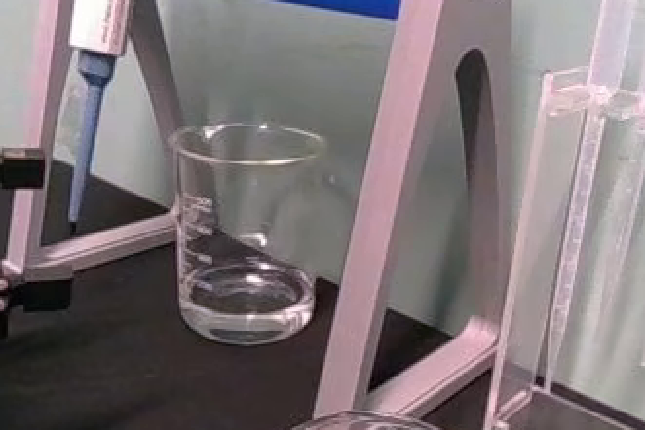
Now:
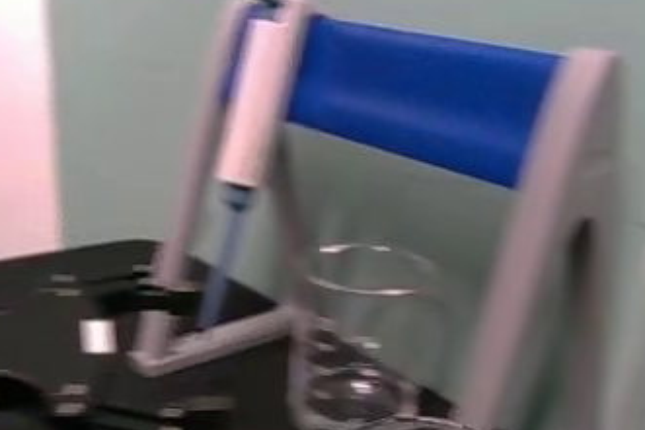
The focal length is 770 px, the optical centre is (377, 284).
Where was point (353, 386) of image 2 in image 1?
[245, 280]
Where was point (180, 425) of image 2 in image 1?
[7, 296]
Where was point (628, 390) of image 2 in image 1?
[533, 244]
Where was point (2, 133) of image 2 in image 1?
out of view
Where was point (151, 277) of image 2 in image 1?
out of view
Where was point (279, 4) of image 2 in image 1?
out of view
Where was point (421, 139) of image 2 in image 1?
out of view
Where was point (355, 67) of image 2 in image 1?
out of view
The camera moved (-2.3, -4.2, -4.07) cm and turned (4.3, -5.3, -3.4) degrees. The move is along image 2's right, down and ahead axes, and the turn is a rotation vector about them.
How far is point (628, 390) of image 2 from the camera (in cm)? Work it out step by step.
Match in image 1: (533, 244)
Lens distortion: small
With the camera's turn undone = (533, 244) rotated by (-4.3, 5.3, 3.4) degrees = (609, 313)
Shift in y = 313 - 390 = -77 px
Pixels from centre = 313 - 284 = 29 px
Depth = (focal length * move down - pixels from centre * move ahead) / shift = (770 * (-4.2) - 29 * (-4.07)) / (-77) = (-3234 - (-118.03)) / (-77) = -3115.97 / (-77) = 40.5 cm
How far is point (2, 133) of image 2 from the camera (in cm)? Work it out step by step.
Match in image 1: out of view, so can't triangulate
Depth by eye ~ 98.3 cm
